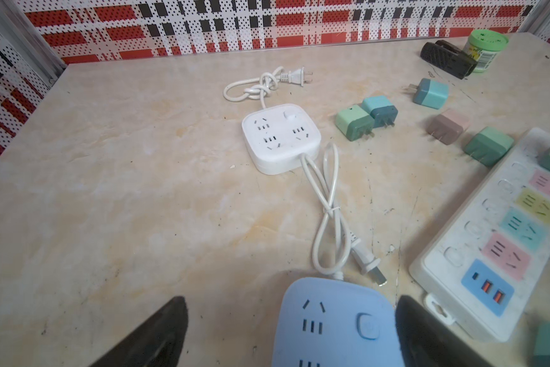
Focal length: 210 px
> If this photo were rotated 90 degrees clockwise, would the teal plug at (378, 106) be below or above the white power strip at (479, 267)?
above
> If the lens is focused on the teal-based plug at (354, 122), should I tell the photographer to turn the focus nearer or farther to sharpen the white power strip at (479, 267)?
nearer
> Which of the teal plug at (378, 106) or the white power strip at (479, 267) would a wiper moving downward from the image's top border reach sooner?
the teal plug
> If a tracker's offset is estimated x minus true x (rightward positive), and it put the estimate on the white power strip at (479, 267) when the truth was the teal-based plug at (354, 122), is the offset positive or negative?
positive
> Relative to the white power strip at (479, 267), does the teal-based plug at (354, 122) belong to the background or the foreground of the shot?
the background
